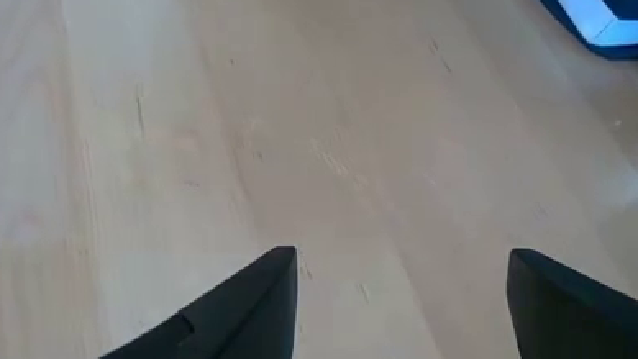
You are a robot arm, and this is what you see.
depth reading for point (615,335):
6.8 centimetres
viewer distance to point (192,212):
17.9 centimetres
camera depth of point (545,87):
26.9 centimetres
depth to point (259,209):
18.6 centimetres
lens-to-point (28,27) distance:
20.8 centimetres
